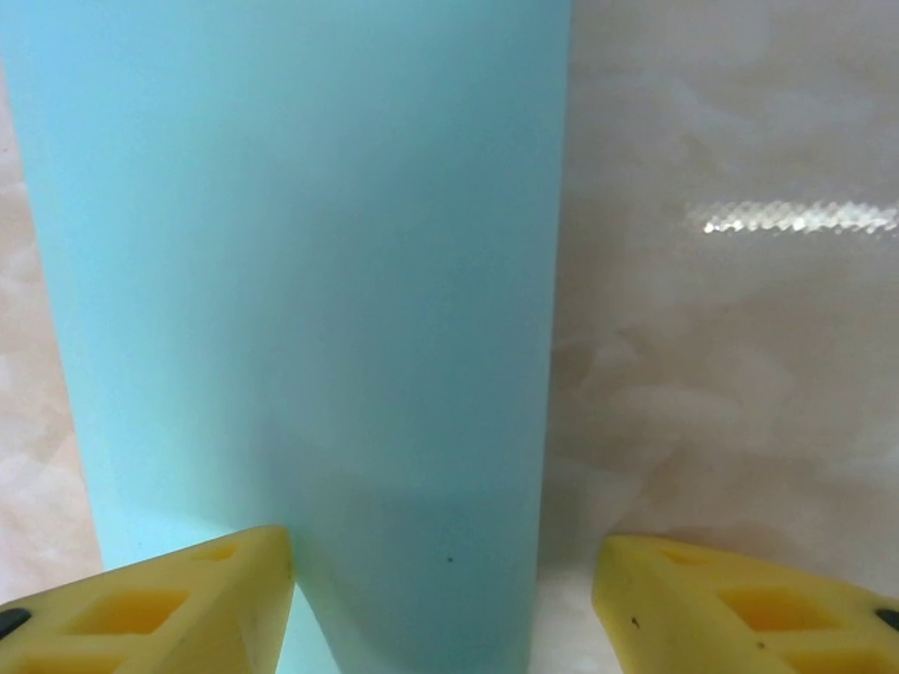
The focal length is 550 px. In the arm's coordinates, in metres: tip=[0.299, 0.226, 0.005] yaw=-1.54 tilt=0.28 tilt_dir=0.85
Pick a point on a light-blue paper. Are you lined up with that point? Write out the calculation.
Light-blue paper: pixel (295, 197)
Spot straight below the gripper: (453, 551)
Error right in the image ~ -0.021 m
Error up in the image ~ 0.058 m
Image right, in the arm's axes = (cos(yaw), sin(yaw)) = (cos(-1.54), sin(-1.54)) = (0.031, -1.000)
Image up, in the arm's axes = (-sin(yaw), cos(yaw)) = (1.000, 0.031)
Move = error right * image right + error up * image up = -0.021 * (0.031, -1.000) + 0.058 * (1.000, 0.031) = (0.057, 0.023) m
Goal = tip + move = (0.299, 0.226) + (0.057, 0.023) = (0.356, 0.249) m
Length of the move = sqrt(0.057**2 + 0.023**2) = 0.061 m
Lined up (within 0.02 m)? 0.061 >= 0.02, so no
